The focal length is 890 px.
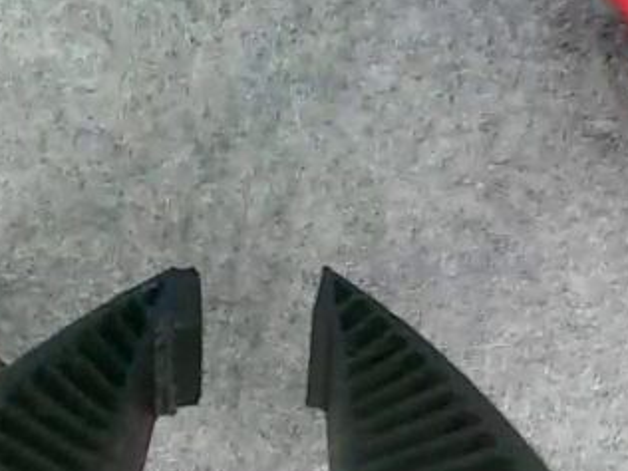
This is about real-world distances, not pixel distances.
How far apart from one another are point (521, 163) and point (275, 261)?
0.06 metres

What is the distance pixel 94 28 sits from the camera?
0.20m

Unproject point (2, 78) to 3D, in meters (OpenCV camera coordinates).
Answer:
(-0.071, -0.035, 0.198)

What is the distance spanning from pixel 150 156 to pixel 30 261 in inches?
1.60

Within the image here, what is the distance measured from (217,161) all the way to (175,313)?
0.306 feet

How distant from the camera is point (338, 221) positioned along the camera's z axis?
21.9 centimetres

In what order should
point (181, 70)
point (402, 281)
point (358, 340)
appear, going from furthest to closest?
1. point (402, 281)
2. point (181, 70)
3. point (358, 340)

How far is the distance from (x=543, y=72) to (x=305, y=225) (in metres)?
0.07

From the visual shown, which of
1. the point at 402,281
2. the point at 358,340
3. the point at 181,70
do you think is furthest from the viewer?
the point at 402,281

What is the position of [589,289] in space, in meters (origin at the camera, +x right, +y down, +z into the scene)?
(0.070, 0.013, 0.236)

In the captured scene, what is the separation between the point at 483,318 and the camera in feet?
0.77

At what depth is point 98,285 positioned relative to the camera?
0.22 meters

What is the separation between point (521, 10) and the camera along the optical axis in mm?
202

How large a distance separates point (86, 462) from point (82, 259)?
12.9 centimetres

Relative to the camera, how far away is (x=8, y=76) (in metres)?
0.20

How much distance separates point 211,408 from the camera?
0.24m

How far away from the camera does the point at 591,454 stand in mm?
259

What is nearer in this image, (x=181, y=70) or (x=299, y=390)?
(x=181, y=70)

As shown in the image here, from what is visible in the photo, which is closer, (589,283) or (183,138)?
(183,138)

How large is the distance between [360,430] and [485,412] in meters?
0.01

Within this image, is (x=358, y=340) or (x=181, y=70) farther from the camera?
(x=181, y=70)

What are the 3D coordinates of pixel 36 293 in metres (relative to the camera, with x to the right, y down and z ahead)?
(-0.069, 0.014, 0.222)

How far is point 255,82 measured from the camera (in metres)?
0.20
